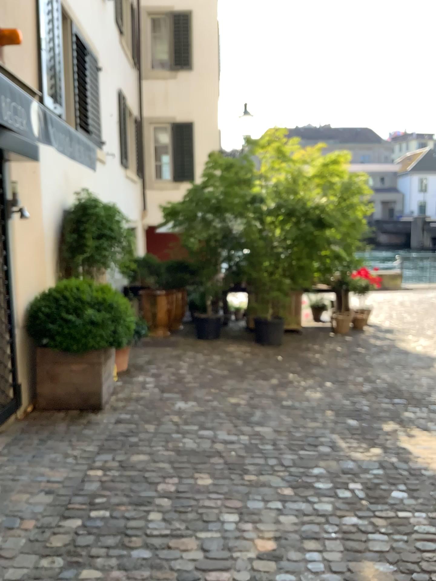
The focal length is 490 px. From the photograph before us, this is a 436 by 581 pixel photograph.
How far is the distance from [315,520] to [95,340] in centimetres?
240

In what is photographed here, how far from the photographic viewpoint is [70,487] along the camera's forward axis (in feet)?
9.39

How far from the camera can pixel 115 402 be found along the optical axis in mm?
4535

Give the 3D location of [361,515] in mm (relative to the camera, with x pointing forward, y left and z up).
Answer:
(2672, -774, -1233)

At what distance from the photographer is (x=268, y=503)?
276 centimetres

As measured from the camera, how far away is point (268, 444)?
11.8 ft

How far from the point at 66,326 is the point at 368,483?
2659 mm

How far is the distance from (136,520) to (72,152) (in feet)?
7.28

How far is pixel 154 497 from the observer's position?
279 cm

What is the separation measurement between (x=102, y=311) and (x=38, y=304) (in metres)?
0.54

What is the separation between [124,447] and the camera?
3.48 meters

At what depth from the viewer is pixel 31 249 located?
4.29 metres

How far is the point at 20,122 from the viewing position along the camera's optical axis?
7.43ft

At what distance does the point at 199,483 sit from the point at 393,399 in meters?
2.58

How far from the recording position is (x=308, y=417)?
422 cm

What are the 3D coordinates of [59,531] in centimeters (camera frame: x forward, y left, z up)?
(243, 79, -120)

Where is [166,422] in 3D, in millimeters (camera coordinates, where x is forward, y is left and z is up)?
(4016, 435, -1092)

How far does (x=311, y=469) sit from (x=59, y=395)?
230 cm
